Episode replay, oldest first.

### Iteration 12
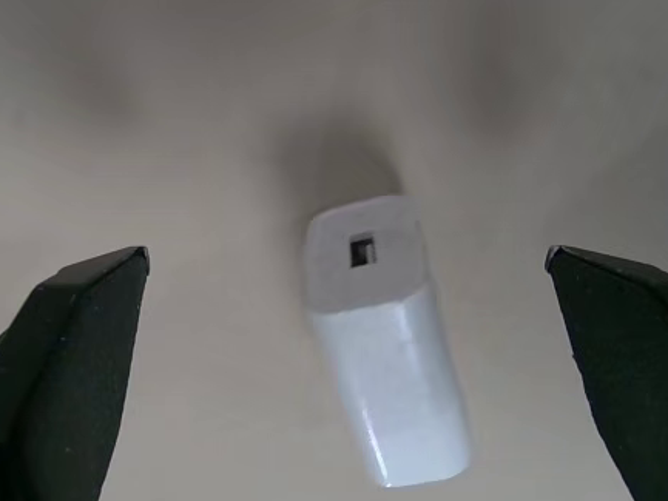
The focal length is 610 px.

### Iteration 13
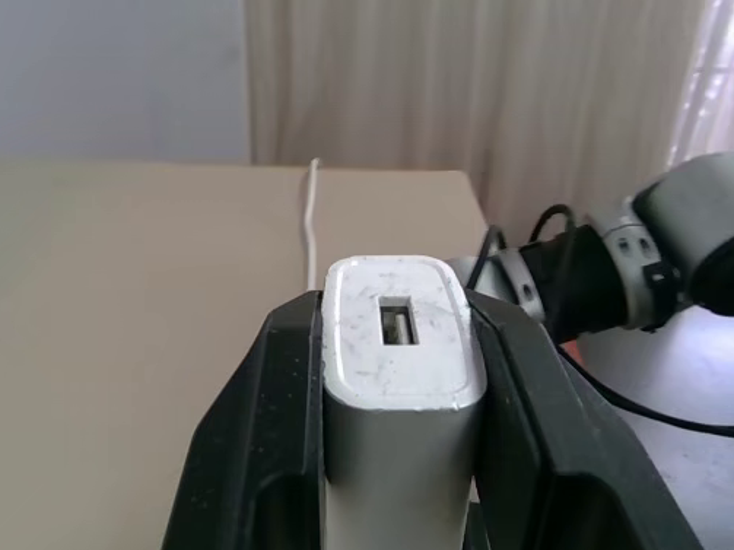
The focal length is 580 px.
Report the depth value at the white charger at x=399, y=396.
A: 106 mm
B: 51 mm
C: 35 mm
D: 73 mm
D: 73 mm
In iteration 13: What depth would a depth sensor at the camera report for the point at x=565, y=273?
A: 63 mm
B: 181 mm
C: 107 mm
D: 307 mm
D: 307 mm
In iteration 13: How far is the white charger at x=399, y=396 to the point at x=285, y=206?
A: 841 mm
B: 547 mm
B: 547 mm
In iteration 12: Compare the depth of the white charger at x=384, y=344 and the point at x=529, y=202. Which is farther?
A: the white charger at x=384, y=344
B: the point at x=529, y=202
B: the point at x=529, y=202
